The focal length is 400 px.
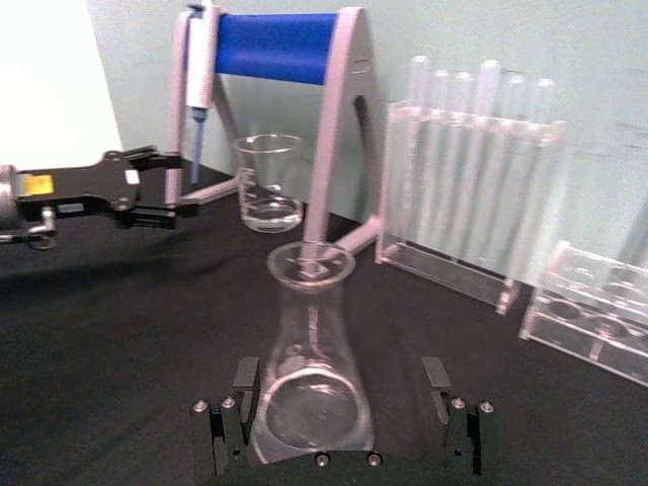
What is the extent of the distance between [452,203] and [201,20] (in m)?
0.368

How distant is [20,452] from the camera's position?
10.65 inches

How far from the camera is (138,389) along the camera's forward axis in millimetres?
317

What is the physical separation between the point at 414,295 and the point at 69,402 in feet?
1.068

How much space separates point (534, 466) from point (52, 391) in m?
0.362

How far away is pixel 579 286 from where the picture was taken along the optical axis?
0.391 meters

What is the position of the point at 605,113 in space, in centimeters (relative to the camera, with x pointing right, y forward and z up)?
(24.6, 34.2, 11.2)

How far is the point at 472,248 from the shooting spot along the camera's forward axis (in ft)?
1.565

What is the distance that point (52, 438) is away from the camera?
279mm

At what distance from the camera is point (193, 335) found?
372 mm

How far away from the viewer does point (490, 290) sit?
428 mm

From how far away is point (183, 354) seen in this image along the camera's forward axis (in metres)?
0.350

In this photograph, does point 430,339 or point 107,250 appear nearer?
point 430,339

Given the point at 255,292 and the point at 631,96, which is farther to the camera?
the point at 255,292

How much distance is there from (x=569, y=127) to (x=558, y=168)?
0.040m

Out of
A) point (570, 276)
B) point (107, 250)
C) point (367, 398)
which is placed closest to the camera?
point (367, 398)

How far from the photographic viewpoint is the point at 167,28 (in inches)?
28.03

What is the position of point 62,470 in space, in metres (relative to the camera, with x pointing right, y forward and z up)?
(-0.170, 0.259, -0.149)

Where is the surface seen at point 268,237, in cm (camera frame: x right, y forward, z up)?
(-7.1, 53.7, 0.8)

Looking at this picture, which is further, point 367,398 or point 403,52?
point 403,52

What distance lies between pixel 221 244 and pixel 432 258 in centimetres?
26.8

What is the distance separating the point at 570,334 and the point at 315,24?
384 mm

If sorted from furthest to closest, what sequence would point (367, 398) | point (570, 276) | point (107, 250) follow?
point (107, 250) > point (570, 276) > point (367, 398)
